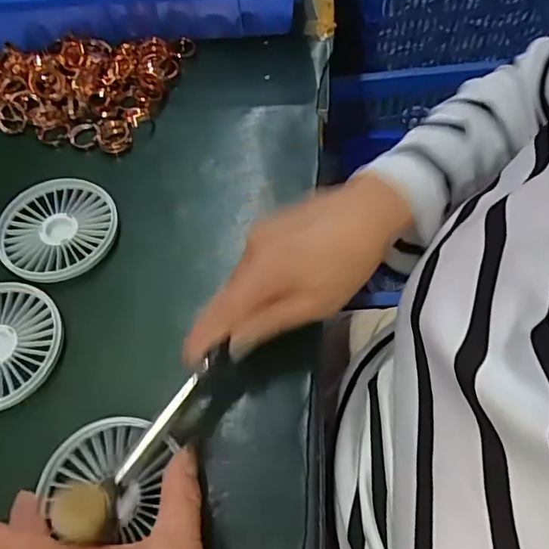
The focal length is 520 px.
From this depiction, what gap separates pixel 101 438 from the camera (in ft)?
1.052

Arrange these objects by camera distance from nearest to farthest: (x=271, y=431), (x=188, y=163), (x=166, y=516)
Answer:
(x=166, y=516) → (x=271, y=431) → (x=188, y=163)

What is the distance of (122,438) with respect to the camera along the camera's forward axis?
314 mm

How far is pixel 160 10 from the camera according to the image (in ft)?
1.536

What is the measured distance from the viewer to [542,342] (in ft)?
0.646

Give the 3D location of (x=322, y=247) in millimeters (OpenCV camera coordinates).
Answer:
(27, -16, 300)

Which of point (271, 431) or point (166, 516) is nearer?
point (166, 516)

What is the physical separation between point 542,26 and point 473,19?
190mm

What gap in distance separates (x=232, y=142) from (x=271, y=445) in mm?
247

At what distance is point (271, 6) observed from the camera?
0.467 meters

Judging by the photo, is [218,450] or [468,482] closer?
[468,482]

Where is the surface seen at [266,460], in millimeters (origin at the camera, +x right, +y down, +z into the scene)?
(-5, 115, 328)

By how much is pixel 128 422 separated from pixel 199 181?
0.198m

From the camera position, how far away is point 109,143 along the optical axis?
0.428 metres

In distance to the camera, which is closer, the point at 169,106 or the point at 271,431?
the point at 271,431

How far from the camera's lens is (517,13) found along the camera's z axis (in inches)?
51.57

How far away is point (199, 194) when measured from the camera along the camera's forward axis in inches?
16.29

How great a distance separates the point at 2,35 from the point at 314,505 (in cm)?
48.5

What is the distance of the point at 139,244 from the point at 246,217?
83 millimetres

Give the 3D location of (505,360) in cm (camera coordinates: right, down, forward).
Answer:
(9.1, 3.4, 20.8)

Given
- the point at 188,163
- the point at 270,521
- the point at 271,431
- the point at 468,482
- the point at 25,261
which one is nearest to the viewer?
the point at 468,482

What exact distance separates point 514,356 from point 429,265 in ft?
0.285

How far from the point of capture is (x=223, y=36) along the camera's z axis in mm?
501
